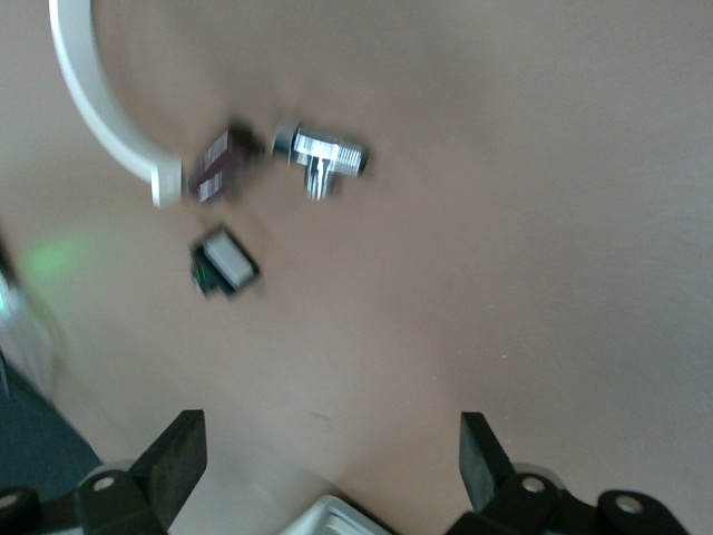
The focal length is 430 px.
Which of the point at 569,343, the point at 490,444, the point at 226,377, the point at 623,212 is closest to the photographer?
the point at 490,444

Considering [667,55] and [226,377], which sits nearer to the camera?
[667,55]

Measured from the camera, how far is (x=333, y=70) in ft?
0.83

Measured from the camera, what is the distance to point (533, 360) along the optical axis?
0.971ft

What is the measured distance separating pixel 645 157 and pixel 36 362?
0.75 metres

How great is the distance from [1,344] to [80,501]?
71.1 centimetres

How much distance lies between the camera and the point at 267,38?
25.9cm

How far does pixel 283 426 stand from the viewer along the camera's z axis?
17.77 inches

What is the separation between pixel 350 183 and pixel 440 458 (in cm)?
25.6

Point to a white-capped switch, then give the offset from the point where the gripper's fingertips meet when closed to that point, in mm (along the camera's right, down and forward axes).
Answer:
(226, 262), offset (-93, -70, 169)

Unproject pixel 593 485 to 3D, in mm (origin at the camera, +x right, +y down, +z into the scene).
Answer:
(179, 164, 329)

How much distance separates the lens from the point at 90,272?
0.45 metres

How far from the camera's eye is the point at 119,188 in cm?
37.3

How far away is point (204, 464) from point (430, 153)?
19.8 centimetres

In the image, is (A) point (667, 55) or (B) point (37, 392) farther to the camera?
(B) point (37, 392)

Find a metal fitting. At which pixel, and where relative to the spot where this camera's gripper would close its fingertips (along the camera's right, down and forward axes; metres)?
(320, 155), offset (-0.014, -0.133, 0.098)

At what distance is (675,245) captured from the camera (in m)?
0.23

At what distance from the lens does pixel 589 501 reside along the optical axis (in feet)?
1.10

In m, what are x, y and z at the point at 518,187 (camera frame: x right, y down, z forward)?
(0.090, -0.048, 0.245)
